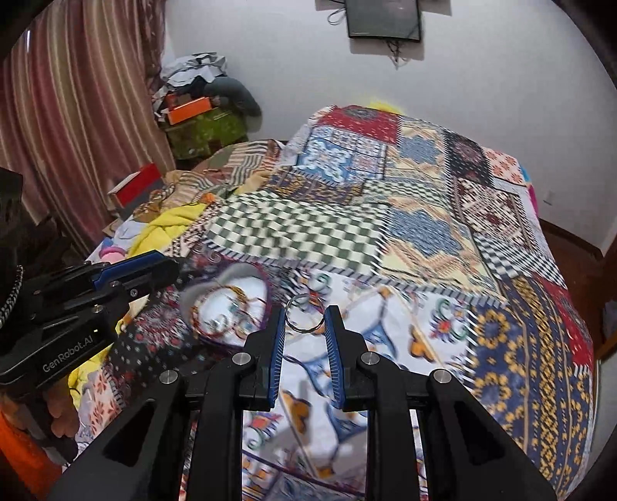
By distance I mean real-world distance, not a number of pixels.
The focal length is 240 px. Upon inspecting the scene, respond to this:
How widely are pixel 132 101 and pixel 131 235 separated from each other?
1300 mm

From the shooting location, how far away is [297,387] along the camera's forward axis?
0.19 meters

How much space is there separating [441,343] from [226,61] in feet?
6.36

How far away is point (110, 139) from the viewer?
3.689ft

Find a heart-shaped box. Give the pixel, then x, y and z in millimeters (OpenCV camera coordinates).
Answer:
[228,304], at (-74, 51, 235)

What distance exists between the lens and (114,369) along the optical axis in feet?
0.70

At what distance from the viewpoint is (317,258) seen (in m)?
0.27

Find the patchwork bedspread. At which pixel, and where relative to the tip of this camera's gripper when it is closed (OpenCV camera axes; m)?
[385,239], offset (0.103, -0.055, 0.149)

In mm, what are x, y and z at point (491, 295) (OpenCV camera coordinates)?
(211, 45, 199)

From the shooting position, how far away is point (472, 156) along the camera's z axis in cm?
50.3

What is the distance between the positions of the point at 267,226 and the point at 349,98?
1312 mm

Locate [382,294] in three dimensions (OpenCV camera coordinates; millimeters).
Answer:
(81, 39, 224)

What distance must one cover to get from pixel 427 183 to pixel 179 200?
78.0 cm

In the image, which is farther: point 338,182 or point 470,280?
point 338,182

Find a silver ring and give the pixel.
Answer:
(304, 313)

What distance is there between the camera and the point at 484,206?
433 mm

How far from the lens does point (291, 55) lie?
3.603ft

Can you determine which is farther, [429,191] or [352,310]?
[429,191]

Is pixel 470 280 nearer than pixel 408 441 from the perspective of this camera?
No

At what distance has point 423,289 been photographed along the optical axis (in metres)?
0.22
